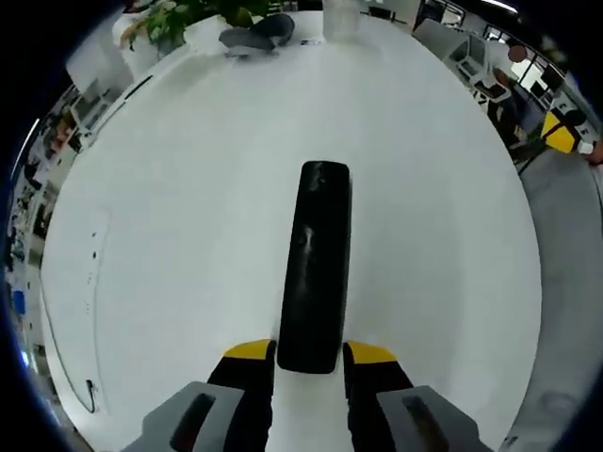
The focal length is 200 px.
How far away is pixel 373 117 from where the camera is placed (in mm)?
186

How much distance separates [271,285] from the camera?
5.44 inches

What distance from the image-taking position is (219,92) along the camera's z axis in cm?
21.1

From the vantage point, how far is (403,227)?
0.149m

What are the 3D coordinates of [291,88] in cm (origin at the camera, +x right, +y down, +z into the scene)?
(-2.6, -19.8, 20.4)

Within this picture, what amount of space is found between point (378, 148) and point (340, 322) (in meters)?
0.159

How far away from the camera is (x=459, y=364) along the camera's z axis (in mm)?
113

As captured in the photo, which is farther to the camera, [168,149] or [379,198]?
[168,149]

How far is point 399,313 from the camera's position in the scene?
5.14 inches

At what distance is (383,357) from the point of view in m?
0.081

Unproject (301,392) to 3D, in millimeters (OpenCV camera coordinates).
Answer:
(-8, 111, 115)

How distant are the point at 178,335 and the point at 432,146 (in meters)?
0.314

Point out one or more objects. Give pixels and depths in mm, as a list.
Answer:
- white table (170, 206): 158 mm
- remote control (317, 267): 114 mm

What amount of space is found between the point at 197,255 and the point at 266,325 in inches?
3.12

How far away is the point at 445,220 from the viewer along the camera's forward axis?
150 mm

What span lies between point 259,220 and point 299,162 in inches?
2.49

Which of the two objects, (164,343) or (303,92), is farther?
(303,92)
